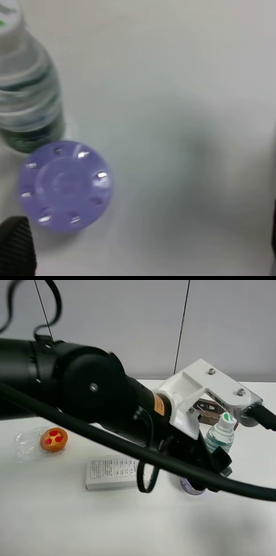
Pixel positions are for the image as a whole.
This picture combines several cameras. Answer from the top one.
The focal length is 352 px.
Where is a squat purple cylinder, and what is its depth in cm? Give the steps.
Pixel: (63, 185)
Edges: (22, 207), (106, 165)
Size in pixels = sqrt((106 - 22)**2 + (207 - 165)**2) = 94 px
True size ~ 7.1 cm
Depth = focal length * true size / size in pixels = 352 * 7.1 / 94 = 26.6 cm
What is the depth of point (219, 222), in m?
0.35
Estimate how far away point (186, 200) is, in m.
0.35
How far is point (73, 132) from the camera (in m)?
0.35
